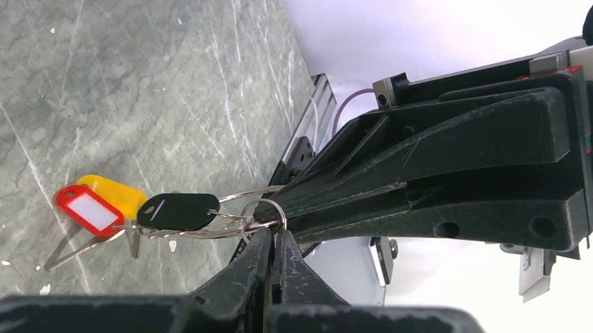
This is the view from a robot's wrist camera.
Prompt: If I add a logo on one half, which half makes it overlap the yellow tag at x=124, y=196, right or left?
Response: Left

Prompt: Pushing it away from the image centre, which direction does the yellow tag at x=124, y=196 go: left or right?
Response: Left

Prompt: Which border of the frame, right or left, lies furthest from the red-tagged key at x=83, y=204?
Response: Right

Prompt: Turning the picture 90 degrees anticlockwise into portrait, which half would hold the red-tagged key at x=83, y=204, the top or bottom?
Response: Bottom

